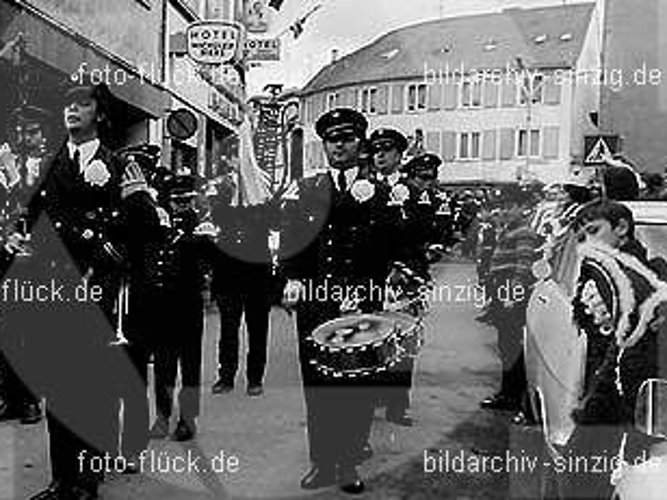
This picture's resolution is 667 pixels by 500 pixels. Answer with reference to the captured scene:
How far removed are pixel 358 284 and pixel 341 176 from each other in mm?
588

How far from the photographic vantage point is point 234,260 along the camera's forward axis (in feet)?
30.8

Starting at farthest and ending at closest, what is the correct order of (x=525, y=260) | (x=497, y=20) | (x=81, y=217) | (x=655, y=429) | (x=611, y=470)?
(x=497, y=20)
(x=525, y=260)
(x=81, y=217)
(x=611, y=470)
(x=655, y=429)

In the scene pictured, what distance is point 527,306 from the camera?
766 centimetres

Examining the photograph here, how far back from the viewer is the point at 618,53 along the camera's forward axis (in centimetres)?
1787

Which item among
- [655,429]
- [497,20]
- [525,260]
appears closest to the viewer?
[655,429]

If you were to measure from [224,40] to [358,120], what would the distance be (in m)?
9.98

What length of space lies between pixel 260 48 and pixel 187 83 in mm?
3347

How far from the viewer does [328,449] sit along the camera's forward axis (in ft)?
20.4

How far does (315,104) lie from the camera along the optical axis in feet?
46.2

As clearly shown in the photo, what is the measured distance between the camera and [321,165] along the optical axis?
6.98 meters

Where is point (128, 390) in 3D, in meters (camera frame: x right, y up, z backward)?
(-1.14, -0.78, -6.35)

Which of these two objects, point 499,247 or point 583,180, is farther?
point 499,247

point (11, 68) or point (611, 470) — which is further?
point (11, 68)

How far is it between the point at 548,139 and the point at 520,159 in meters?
2.80

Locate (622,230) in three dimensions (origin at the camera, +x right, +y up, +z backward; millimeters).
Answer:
(1181, 77, -4829)

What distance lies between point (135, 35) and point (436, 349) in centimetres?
695

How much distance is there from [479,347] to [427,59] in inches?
136

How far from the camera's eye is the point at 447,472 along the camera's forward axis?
678 cm

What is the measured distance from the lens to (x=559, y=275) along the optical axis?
637 cm

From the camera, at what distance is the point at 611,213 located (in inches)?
190

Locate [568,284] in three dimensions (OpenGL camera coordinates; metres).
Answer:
(1.17, -0.18, -5.84)
